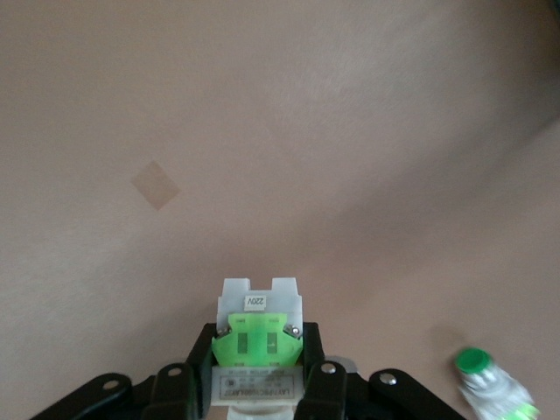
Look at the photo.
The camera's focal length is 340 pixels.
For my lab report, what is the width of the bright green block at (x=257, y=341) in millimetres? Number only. 20
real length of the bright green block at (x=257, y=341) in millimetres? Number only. 36
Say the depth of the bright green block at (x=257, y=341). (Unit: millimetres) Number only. 136
